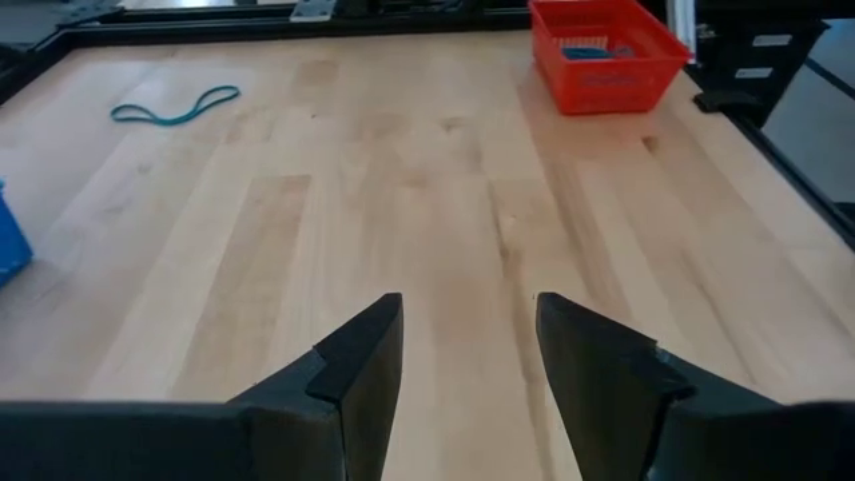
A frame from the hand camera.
- Suppose you drive the end effector forward by 41 centimeters. Would you still come up short of the blue basket seen at x=16, y=253?
A: Yes
B: No
- B
- sideways and vertical correction to aim the gripper at the red basket seen at x=597, y=86?
A: left by 13.3 centimeters / up by 5.7 centimeters
B: right by 13.3 centimeters / up by 5.7 centimeters
C: left by 13.3 centimeters / down by 5.7 centimeters
D: right by 13.3 centimeters / down by 5.7 centimeters
- B
- For alignment with the blue basket seen at x=16, y=253, what lateral step should the arm take?
A: right by 28.2 centimeters
B: left by 28.2 centimeters
- B
- Along the gripper's pointing direction, how far is the fingertip plane from the red basket seen at x=597, y=86?
A: 30.2 centimeters
B: 49.7 centimeters
- A
